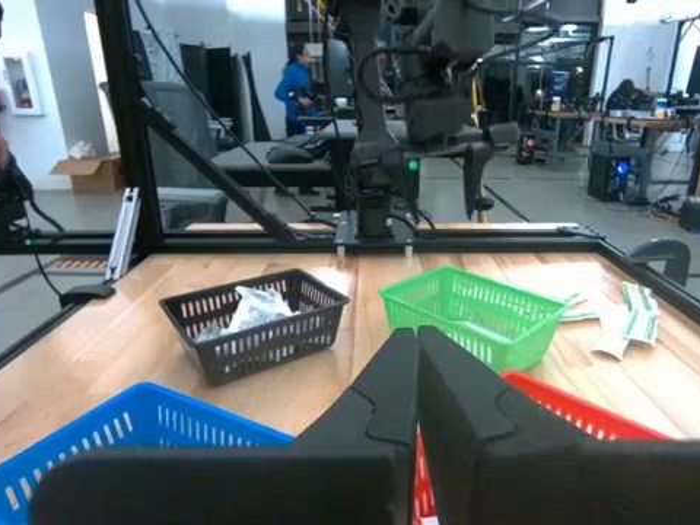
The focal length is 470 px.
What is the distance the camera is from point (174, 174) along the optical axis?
1.478m

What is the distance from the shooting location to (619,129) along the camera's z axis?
380.4cm

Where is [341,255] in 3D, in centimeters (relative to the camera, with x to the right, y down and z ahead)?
(-1.2, -1.0, 76.0)

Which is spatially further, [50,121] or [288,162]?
[50,121]

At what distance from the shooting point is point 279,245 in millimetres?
783

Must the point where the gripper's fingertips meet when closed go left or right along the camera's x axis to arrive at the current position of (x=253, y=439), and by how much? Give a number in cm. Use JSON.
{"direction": "left", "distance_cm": 7.5}

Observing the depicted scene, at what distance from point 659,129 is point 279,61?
2.998 m

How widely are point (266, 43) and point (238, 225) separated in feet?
11.039

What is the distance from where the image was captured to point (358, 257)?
0.755 m

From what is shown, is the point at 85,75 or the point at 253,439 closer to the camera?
the point at 253,439

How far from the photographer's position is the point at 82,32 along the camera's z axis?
3937 millimetres

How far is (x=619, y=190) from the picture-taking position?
3805mm

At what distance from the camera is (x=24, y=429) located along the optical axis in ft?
1.239

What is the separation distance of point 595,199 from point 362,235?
3933 mm

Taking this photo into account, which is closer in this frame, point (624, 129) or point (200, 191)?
point (200, 191)

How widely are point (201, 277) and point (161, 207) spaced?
20.7 centimetres

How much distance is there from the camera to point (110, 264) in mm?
673

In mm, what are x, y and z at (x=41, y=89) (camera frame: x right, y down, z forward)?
(-2352, -1320, 3726)

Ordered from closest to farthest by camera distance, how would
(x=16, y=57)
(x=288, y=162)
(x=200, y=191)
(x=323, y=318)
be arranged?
(x=323, y=318) → (x=288, y=162) → (x=200, y=191) → (x=16, y=57)

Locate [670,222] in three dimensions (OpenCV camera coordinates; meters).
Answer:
(2.398, -0.301, 3.392)

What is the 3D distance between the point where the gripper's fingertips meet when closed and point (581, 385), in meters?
0.368

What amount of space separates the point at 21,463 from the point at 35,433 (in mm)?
121

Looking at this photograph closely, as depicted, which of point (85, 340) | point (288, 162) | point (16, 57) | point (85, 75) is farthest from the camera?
point (85, 75)

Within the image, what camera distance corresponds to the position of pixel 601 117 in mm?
3623

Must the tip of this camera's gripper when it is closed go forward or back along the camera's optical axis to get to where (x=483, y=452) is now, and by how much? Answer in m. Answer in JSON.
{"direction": "back", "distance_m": 0.048}

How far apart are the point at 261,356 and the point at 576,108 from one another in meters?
4.226

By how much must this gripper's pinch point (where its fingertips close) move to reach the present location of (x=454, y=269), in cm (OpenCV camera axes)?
(10.2, -1.2, 42.5)
